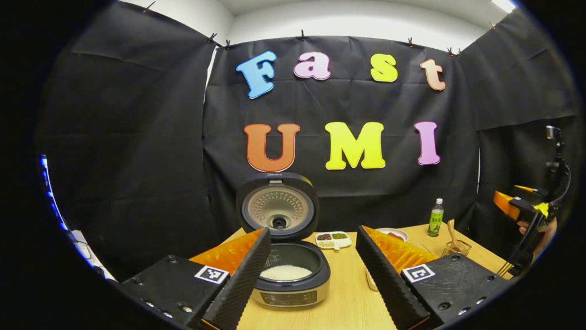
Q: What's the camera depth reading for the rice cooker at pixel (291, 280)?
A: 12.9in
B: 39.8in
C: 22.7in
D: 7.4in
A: A: 12.9in
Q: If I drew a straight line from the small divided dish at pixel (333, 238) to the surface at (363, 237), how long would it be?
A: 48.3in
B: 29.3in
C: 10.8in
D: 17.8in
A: B: 29.3in
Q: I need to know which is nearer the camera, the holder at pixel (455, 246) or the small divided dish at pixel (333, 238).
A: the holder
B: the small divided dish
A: A: the holder
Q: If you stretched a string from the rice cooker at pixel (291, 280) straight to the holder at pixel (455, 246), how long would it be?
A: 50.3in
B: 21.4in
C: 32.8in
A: B: 21.4in
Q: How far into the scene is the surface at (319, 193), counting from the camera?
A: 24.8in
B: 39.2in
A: B: 39.2in
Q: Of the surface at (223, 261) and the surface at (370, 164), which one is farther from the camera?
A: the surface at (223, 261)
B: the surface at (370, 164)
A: B: the surface at (370, 164)
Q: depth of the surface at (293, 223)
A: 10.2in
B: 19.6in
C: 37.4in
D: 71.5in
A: B: 19.6in
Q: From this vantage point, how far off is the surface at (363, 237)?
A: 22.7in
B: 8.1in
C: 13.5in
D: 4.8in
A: D: 4.8in
